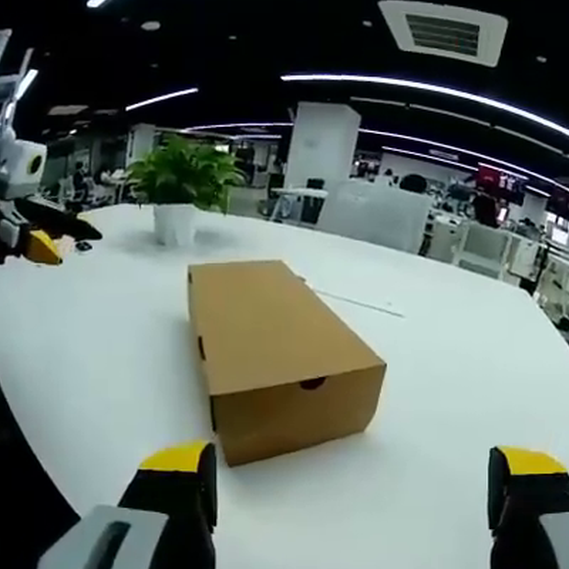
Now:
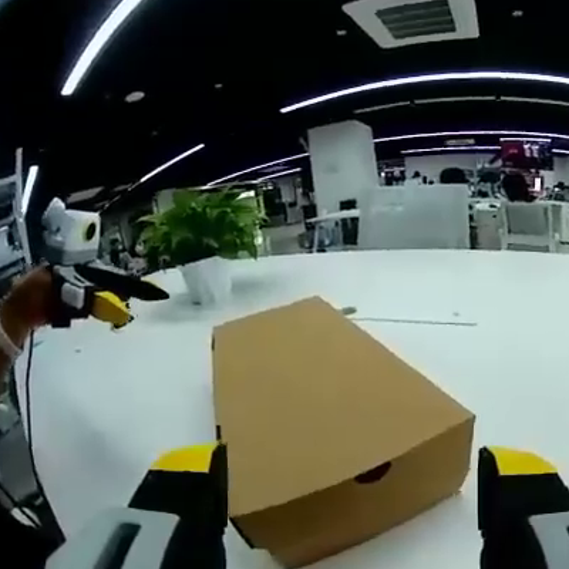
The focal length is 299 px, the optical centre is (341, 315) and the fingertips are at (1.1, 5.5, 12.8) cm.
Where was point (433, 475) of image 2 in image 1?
[349, 408]
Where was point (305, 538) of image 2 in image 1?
[251, 432]
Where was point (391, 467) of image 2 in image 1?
[324, 382]
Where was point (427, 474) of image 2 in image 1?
[345, 401]
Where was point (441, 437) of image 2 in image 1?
[360, 372]
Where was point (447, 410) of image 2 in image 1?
[368, 357]
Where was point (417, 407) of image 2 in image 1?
[347, 350]
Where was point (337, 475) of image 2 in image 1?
[286, 379]
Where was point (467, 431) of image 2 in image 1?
[379, 375]
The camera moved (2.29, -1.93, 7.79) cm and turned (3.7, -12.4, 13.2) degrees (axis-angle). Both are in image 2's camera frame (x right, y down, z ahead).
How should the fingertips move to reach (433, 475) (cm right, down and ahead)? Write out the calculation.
Match in image 1: (349, 408)
Lens distortion: too large to triangulate
Depth ≈ 17.2 cm
Right of the camera ≈ 6.1 cm
Down from the camera ≈ 10.7 cm
Offset = (right, down, depth) - fingertips = (6.1, 10.7, 17.2) - (1.1, 5.5, 12.8) = (5.0, 5.2, 4.4) cm
Between the fingers? no
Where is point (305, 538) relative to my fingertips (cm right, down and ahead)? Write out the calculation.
Match in image 1: (251, 432)
Lens distortion: too large to triangulate
Depth ≈ 14.5 cm
Right of the camera ≈ -2.2 cm
Down from the camera ≈ 13.7 cm
Offset = (right, down, depth) - fingertips = (-2.2, 13.7, 14.5) - (1.1, 5.5, 12.8) = (-3.3, 8.2, 1.7) cm
Between the fingers? no
